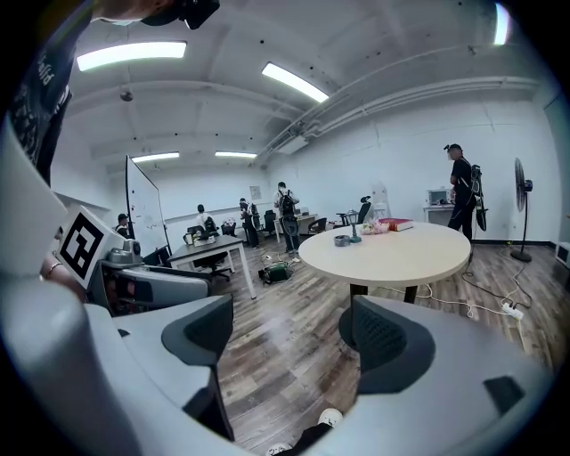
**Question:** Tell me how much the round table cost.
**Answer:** I can't tell the round table's price from a photo.

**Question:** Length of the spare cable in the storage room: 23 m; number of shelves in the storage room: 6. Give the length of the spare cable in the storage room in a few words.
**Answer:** 23 m

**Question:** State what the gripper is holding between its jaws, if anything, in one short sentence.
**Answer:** The gripper's jaws are open and hold nothing.

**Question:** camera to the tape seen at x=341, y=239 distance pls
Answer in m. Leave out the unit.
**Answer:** 0.72

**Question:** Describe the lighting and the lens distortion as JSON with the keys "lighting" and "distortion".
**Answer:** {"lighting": "bright ceiling lights", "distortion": "strong fisheye curvature with dark corners"}

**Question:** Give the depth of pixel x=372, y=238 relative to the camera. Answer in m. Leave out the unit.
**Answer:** 0.75

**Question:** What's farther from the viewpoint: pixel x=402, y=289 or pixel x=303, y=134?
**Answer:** pixel x=303, y=134

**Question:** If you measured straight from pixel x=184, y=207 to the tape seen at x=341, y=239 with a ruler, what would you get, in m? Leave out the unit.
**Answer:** 4.79

